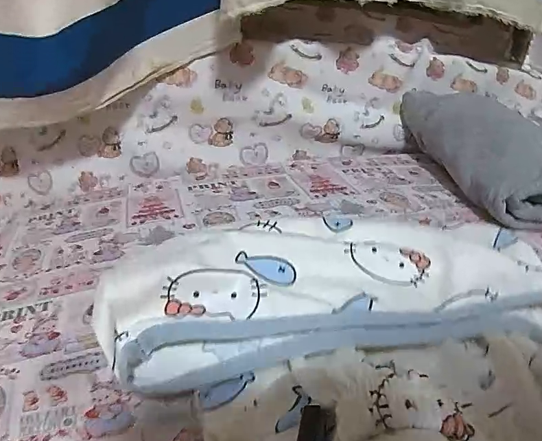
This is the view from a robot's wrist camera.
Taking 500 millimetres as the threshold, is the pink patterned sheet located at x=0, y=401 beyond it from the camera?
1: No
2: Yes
1
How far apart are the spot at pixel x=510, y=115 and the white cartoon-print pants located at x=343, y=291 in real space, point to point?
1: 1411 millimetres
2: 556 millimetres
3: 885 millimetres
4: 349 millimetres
4
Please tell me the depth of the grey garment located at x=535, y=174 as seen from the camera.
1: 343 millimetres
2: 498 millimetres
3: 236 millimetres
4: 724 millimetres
1
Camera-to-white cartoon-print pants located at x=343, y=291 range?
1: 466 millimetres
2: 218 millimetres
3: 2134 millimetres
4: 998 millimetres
2
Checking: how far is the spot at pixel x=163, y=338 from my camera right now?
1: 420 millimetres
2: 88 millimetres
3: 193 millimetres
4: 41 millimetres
3
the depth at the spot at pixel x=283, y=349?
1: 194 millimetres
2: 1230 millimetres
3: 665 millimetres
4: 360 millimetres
1
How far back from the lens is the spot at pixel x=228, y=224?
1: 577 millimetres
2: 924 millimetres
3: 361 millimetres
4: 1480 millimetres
3
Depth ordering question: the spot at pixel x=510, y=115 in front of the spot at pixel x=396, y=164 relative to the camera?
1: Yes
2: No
1
